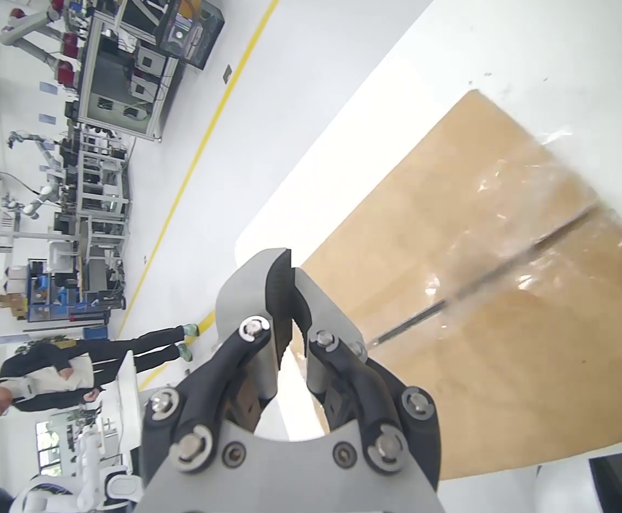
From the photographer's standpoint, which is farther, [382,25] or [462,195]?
[382,25]

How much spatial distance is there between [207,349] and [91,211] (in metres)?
3.705

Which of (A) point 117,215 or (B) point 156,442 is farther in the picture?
(A) point 117,215

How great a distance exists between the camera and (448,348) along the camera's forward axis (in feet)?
0.658

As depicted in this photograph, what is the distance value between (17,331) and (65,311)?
36.58 inches

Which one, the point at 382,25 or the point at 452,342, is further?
the point at 382,25

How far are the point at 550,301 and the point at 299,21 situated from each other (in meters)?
1.956

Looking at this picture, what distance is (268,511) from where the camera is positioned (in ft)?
0.153

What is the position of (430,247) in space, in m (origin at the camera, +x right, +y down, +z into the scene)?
(0.091, -0.007, 0.206)

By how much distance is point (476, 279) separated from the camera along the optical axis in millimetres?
186

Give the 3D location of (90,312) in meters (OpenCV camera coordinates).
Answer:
(-4.580, 1.142, 4.927)

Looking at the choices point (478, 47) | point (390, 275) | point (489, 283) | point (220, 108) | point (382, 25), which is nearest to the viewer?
point (489, 283)

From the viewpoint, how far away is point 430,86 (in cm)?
38.4

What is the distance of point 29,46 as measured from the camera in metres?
2.175

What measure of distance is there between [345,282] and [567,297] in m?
0.161

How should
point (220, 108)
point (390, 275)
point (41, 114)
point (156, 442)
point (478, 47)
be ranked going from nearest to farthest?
1. point (156, 442)
2. point (390, 275)
3. point (478, 47)
4. point (220, 108)
5. point (41, 114)

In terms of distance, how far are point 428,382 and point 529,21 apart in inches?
16.80

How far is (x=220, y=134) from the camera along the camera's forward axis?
2.117 meters

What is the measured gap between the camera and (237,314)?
9.8cm

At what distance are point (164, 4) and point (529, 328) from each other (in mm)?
3272

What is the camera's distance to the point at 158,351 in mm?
2158

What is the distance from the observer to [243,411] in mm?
79

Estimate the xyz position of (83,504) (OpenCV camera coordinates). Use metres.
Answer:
(-1.217, 1.329, 1.118)
